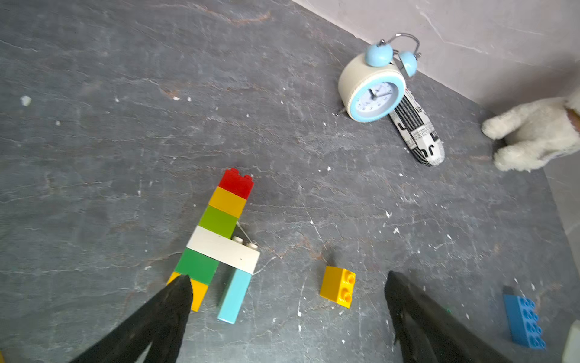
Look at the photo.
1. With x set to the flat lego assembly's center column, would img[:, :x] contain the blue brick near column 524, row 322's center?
no
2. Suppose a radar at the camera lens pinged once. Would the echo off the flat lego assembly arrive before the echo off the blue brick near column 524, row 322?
yes
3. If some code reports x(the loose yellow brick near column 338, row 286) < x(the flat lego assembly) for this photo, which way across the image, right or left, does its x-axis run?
left
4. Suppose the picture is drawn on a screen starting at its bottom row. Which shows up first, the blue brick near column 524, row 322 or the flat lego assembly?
the blue brick
